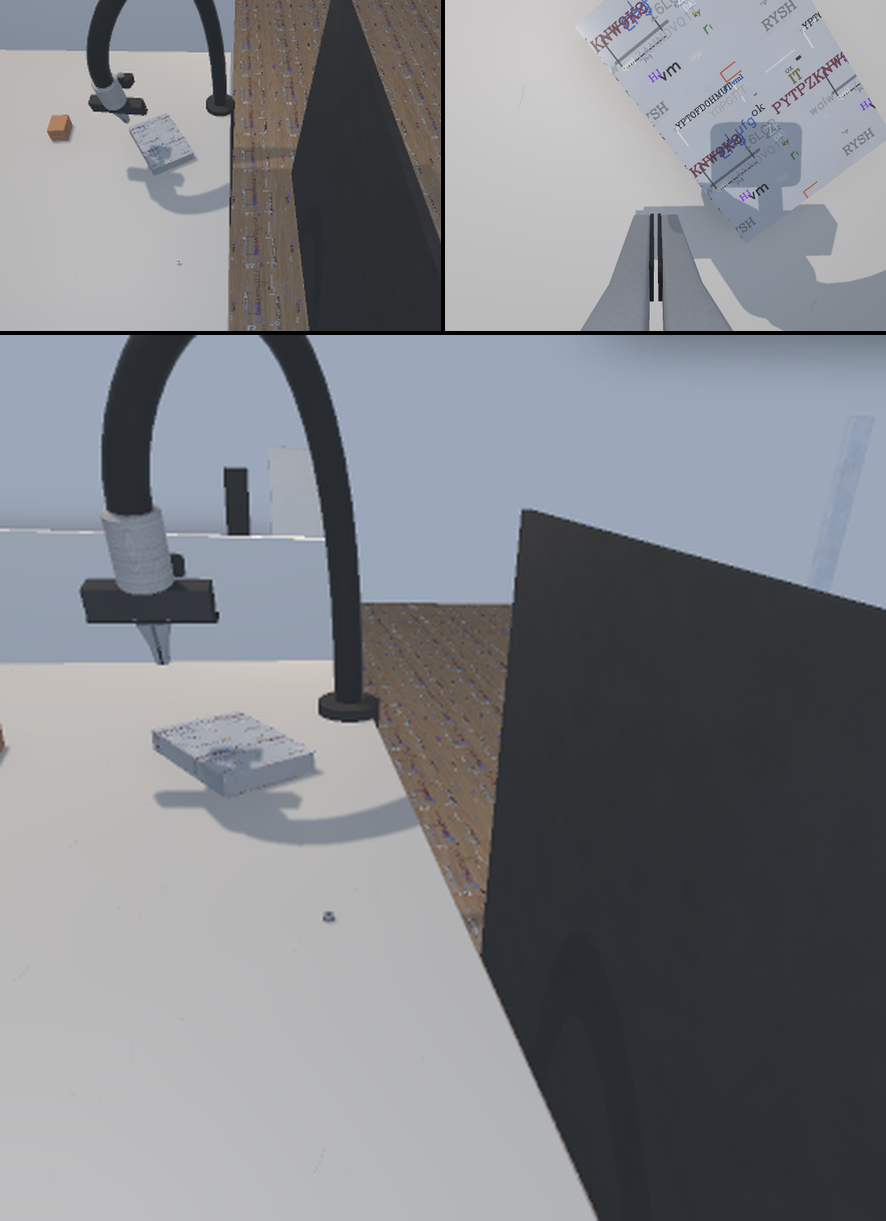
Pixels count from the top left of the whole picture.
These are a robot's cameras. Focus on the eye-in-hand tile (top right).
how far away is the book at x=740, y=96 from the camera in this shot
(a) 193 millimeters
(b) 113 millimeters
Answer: (a)
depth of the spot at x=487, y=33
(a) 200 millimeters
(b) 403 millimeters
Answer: (a)
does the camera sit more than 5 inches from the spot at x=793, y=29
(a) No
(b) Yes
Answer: (b)
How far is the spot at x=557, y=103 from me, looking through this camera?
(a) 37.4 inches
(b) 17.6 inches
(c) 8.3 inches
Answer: (c)
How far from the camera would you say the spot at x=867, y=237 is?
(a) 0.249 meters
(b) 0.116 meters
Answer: (a)
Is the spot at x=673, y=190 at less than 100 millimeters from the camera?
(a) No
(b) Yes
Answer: (a)
